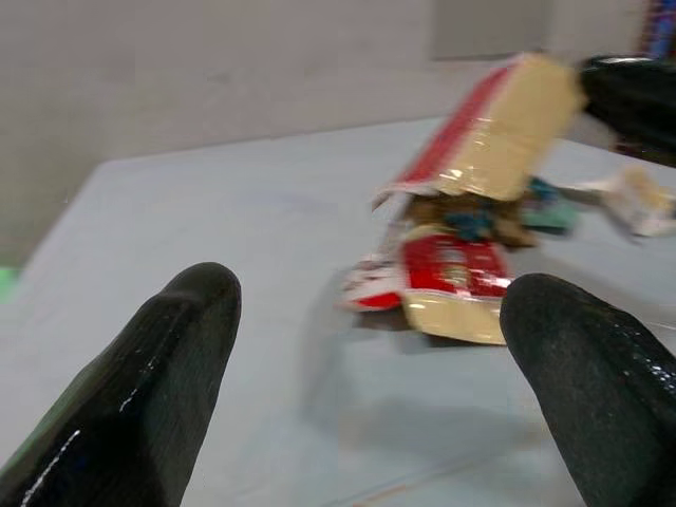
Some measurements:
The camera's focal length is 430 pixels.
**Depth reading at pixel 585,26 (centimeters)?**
The range from the camera to pixel 585,26 is 97.8cm.

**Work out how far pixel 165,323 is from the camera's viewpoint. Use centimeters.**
Measured from the camera, pixel 165,323 is 7.0cm away.

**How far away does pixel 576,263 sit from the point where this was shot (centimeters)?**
In camera coordinates, pixel 576,263 has a depth of 33.9cm.

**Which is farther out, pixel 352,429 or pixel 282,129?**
Between pixel 352,429 and pixel 282,129, the greater distance from the camera belongs to pixel 282,129.

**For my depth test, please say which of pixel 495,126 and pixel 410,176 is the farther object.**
Depth comparison of pixel 495,126 and pixel 410,176: the farther is pixel 410,176.

